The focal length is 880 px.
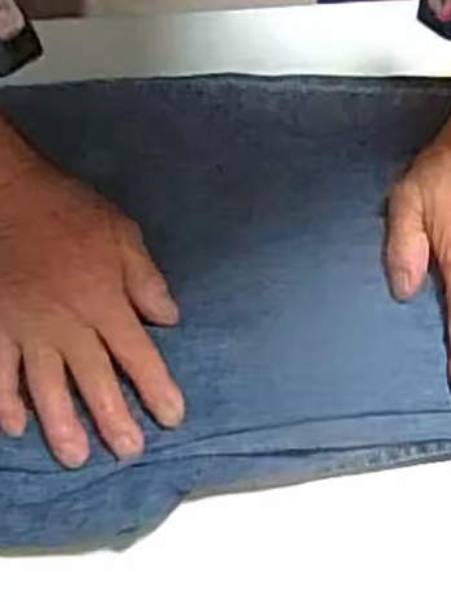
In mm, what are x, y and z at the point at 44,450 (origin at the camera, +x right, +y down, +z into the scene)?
(-99, 83, 488)

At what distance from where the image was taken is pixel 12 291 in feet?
1.681

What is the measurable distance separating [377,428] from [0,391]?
0.209 m

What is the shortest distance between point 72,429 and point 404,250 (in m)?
0.212

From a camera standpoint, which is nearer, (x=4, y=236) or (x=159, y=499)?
(x=159, y=499)

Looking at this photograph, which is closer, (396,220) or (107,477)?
(107,477)

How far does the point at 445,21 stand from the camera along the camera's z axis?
1.647 ft

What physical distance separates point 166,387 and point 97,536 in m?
0.088

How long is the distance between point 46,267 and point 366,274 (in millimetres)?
183

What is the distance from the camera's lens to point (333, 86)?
0.557 m

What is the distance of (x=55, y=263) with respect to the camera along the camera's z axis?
499 millimetres

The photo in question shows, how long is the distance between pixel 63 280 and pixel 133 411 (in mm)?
81

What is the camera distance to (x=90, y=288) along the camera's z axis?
494mm

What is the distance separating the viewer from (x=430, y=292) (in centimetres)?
50.7

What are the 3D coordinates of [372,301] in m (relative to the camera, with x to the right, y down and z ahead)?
(0.086, 0.001, 0.516)

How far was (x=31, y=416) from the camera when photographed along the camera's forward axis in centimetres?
49.3

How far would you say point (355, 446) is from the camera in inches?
18.36

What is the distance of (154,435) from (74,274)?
0.098 m

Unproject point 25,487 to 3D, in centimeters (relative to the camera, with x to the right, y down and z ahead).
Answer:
(-10.7, 10.1, 47.5)

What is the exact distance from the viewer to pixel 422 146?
535mm
